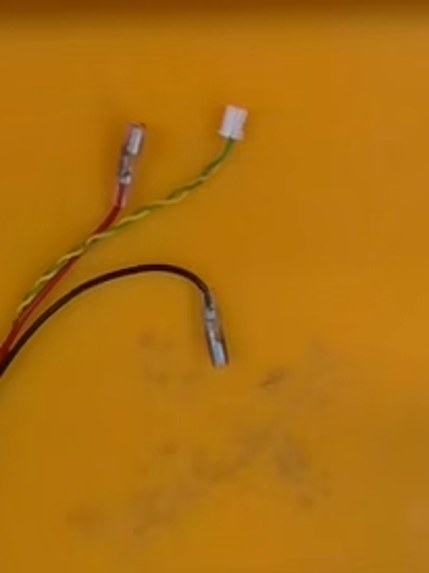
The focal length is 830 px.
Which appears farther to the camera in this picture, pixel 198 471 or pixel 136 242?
pixel 198 471

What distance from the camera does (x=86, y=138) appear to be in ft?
0.714

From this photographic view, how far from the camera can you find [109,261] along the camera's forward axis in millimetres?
229

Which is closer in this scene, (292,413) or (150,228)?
(150,228)

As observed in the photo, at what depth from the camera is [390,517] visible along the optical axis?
0.853 ft

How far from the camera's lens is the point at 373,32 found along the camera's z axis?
0.700 feet

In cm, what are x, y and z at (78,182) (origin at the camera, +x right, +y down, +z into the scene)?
(-3.7, -2.8, 22.1)

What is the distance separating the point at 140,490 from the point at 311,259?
88mm

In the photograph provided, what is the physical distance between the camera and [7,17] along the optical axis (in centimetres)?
20.7

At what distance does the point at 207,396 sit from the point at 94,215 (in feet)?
0.207

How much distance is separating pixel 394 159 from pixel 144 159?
2.65 inches

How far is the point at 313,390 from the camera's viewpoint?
0.802 ft

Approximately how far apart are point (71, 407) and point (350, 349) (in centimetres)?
8.3

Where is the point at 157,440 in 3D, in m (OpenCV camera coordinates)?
(-0.017, 0.046, 0.247)

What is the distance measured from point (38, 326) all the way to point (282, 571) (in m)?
0.111

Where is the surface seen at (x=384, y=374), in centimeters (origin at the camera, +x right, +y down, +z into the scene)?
(4.9, 2.5, 24.4)

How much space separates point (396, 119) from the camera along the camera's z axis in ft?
0.724

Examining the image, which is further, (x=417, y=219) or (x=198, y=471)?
(x=198, y=471)

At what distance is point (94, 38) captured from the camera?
0.687 ft

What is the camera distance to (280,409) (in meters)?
0.246

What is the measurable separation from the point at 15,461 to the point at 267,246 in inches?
3.94
